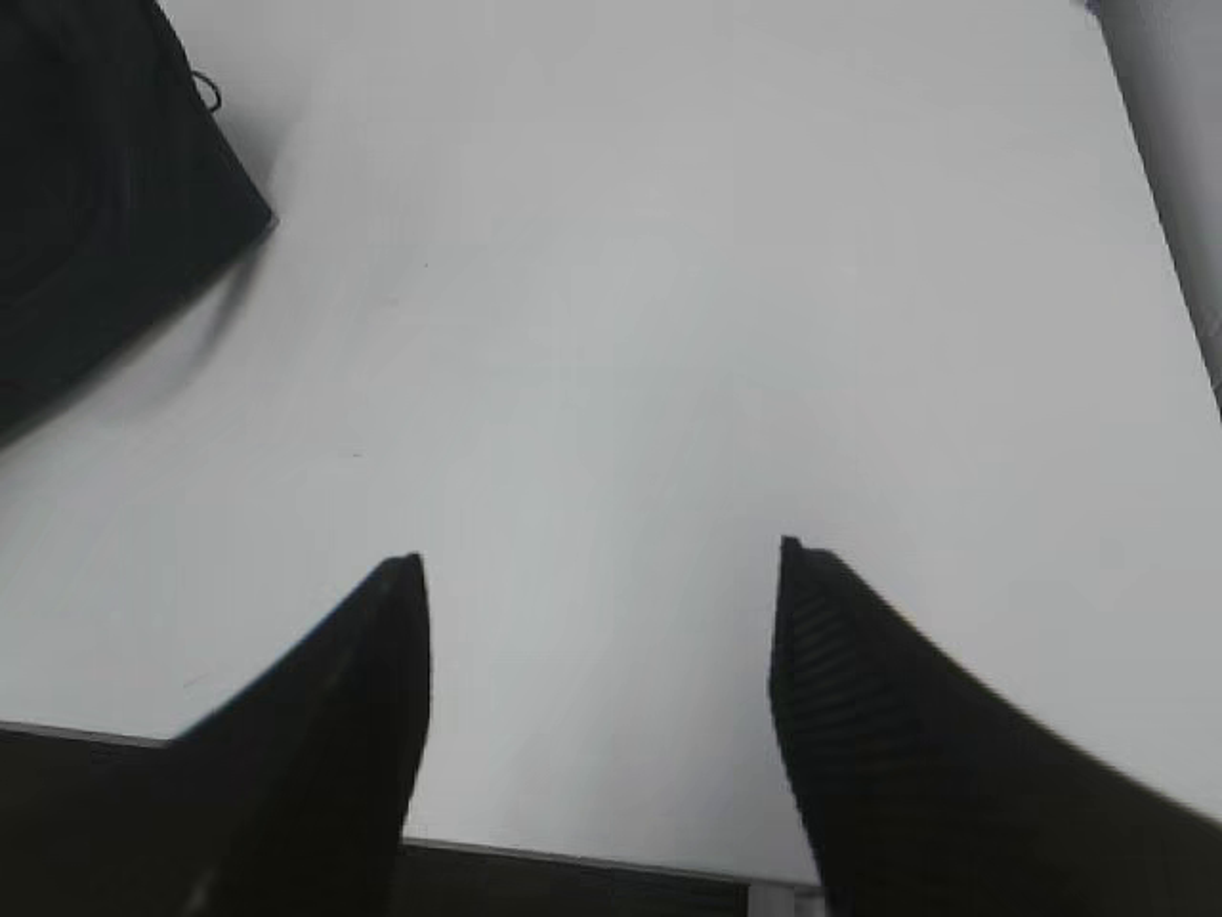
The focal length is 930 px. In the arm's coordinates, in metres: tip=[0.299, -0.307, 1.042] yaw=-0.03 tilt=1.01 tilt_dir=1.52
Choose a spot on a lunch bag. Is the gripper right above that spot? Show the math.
Lunch bag: pixel (96, 180)
Going straight down, the gripper lands at: (572, 897)
Offset right in the picture ≈ -0.208 m
Offset up in the picture ≈ 0.272 m
Picture right, in the arm's axes = (cos(yaw), sin(yaw)) = (cos(-0.03), sin(-0.03)) = (1.000, -0.030)
Picture up, in the arm's axes = (-sin(yaw), cos(yaw)) = (0.030, 1.000)
Move = offset right · picture right + offset up · picture up = -0.208 · (1.000, -0.030) + 0.272 · (0.030, 1.000) = (-0.200, 0.278) m
New position = tip + move = (0.299, -0.307) + (-0.200, 0.278) = (0.099, -0.029) m
Distance to move = √((-0.200)² + 0.278²) = 0.342 m
Lined up (within 0.02 m)? 0.342 ≥ 0.02, so no
